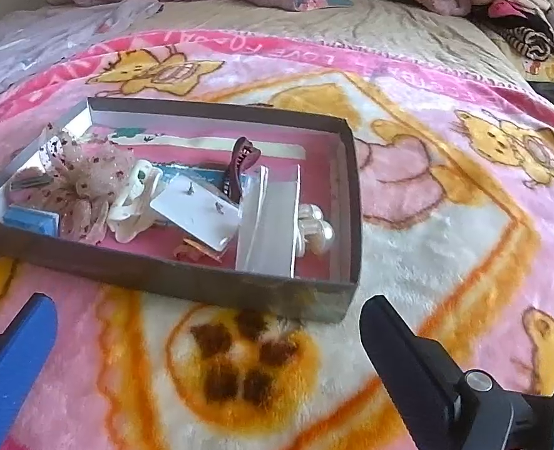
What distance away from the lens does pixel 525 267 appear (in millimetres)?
290

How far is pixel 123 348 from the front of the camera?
0.216 m

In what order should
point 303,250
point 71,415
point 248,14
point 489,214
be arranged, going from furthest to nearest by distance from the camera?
point 248,14 → point 489,214 → point 303,250 → point 71,415

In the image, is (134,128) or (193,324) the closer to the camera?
(193,324)

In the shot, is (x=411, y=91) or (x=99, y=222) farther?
(x=411, y=91)

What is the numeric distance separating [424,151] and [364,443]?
13.29 inches

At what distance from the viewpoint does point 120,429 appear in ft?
0.598

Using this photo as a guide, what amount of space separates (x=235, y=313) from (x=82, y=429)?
0.399 feet

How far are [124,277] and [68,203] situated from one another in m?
0.083

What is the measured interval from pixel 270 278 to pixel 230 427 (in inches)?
3.53

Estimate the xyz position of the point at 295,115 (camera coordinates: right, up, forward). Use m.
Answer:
(0.021, 0.115, 0.395)

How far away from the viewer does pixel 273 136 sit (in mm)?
406

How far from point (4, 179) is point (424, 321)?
1.189 ft

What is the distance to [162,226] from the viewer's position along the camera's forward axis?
0.294 m

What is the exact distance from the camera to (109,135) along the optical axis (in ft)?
1.317

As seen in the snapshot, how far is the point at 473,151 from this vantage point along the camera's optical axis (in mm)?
433

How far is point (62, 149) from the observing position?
28.0cm

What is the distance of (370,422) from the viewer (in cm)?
19.6

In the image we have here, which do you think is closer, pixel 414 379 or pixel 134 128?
pixel 414 379

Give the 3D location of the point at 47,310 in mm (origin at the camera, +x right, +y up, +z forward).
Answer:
(-67, -27, 99)

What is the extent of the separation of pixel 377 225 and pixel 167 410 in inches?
8.78

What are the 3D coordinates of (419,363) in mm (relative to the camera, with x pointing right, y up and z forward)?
(35, -33, 84)

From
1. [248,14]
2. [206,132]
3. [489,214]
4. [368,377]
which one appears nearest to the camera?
[368,377]
